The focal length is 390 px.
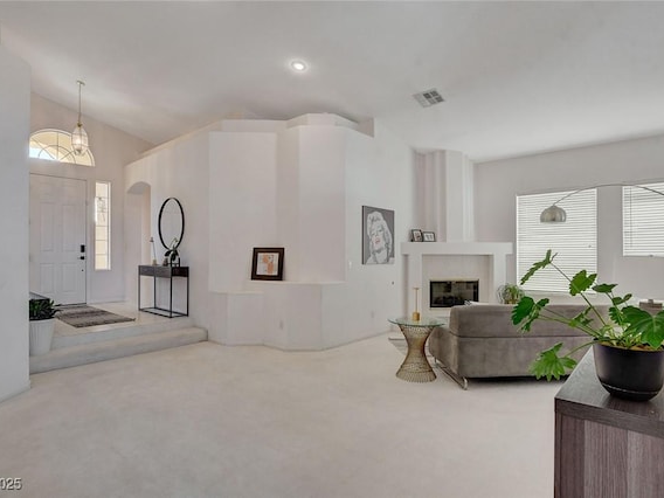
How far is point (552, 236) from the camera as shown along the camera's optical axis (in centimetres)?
673

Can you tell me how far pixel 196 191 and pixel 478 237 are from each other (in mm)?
5130

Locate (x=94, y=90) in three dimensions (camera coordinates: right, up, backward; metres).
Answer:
(-3.61, 2.40, -5.96)

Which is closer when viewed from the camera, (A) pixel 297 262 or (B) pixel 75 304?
(A) pixel 297 262

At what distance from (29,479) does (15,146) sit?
8.83 ft

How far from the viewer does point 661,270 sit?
262cm

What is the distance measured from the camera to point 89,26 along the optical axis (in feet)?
14.2

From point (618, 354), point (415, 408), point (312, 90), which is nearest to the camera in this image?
point (618, 354)

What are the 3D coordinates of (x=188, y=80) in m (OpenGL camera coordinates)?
(-1.90, 2.24, -5.22)

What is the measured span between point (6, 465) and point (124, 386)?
137 centimetres

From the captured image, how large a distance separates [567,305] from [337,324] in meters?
2.66

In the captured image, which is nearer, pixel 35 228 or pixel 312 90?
pixel 312 90

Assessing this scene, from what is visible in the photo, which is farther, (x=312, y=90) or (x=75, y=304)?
(x=75, y=304)

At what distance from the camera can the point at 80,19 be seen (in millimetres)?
4203

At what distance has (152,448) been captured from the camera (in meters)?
2.50

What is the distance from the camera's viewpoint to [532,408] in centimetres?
315

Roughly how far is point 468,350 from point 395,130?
3.77 m

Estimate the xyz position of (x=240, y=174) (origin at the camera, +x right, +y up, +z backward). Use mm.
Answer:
(-1270, 1027, -5449)

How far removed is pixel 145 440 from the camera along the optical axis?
261 centimetres

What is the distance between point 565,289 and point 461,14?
4962 mm

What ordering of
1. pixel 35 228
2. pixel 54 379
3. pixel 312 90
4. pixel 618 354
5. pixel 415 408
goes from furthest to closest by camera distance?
pixel 35 228 → pixel 312 90 → pixel 54 379 → pixel 415 408 → pixel 618 354

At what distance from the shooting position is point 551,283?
268 inches

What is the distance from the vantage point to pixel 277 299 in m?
5.18
